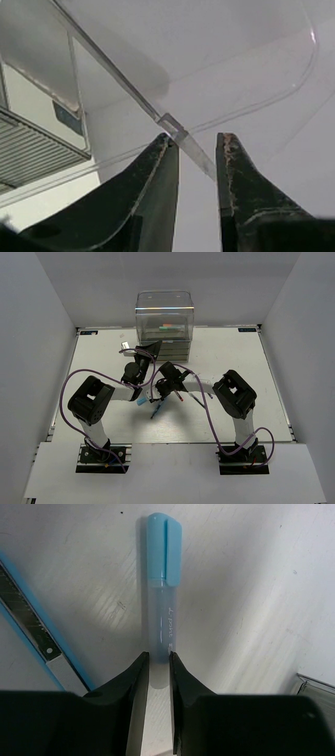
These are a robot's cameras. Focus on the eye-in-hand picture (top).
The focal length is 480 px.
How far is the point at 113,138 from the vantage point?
2.760 feet

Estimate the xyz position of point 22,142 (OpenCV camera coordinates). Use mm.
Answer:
(-78, 9, 268)

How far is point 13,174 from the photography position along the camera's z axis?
11.98 inches

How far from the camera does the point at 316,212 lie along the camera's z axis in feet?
2.39

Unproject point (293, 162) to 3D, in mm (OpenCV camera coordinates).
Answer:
(202, 59, 761)

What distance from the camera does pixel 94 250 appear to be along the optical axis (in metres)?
0.06

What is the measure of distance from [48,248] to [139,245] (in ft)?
0.11

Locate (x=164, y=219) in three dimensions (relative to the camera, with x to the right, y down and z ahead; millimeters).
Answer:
(0, 21, 111)

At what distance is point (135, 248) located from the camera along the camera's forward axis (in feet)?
0.25

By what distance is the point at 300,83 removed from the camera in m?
0.79

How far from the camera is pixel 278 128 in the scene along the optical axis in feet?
2.57

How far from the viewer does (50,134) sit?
274mm

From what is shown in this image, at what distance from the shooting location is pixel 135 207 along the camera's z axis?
8.9cm
